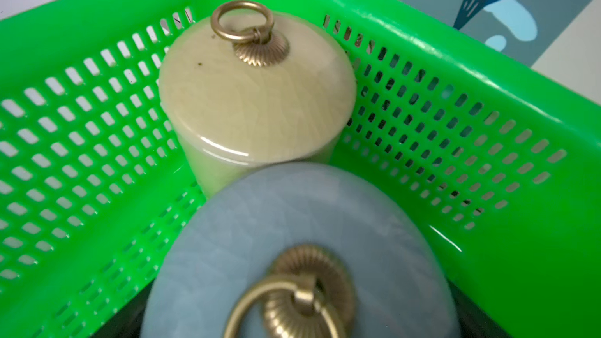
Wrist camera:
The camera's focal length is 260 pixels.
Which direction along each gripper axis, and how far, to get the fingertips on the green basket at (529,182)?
Go 4.4 in to the right, 0.4 in up and 1.6 in forward.
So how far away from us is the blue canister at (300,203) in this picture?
It's roughly 2.6 in from the lens.
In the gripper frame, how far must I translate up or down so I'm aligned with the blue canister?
A correction of 1.7 in up.
